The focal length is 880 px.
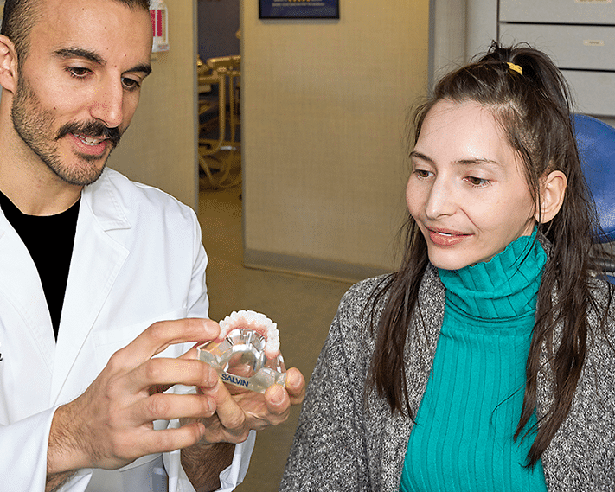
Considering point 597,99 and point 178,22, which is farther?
point 178,22

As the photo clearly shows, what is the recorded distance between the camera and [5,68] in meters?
1.43

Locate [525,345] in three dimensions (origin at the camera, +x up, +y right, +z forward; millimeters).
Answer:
(-153, 336, 1366)

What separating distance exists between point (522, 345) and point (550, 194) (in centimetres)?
24

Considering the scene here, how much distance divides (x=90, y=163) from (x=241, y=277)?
369 centimetres

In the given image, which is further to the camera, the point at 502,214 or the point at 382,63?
the point at 382,63

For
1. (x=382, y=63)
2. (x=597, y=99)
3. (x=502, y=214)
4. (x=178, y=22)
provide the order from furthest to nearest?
(x=382, y=63) → (x=178, y=22) → (x=597, y=99) → (x=502, y=214)

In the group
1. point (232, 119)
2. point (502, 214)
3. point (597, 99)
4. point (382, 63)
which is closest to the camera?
point (502, 214)

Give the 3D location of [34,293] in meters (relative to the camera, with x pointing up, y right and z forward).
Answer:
(-0.07, -0.43, 1.38)

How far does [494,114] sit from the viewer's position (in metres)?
1.33

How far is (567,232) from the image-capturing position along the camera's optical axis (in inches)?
55.8

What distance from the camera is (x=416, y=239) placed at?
149cm

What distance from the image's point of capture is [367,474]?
4.69 ft

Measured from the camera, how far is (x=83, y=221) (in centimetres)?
149

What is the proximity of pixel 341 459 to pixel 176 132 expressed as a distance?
7.40 ft

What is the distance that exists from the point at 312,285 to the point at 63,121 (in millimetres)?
3642

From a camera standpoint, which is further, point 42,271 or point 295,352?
point 295,352

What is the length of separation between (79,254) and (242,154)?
3.75m

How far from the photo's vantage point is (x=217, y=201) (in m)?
7.10

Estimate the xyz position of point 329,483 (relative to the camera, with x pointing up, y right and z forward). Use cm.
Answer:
(-38, 3, 140)

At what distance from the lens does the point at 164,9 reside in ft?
10.6

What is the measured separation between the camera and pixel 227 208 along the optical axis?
6.84 meters

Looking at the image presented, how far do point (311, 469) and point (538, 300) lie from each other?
45cm
